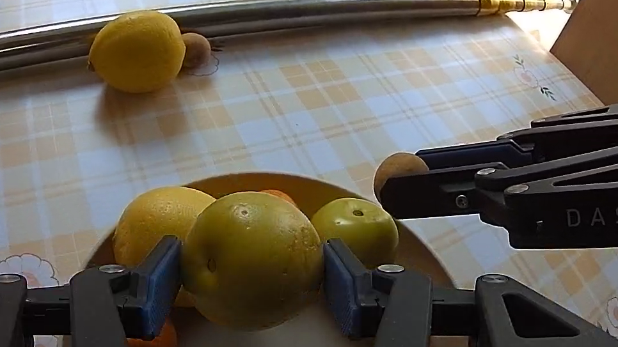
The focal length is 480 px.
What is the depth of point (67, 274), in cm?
22.6
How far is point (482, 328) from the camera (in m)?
0.078
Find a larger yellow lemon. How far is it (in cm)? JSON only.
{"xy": [253, 251], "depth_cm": 13.1}
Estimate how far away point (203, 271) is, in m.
0.136
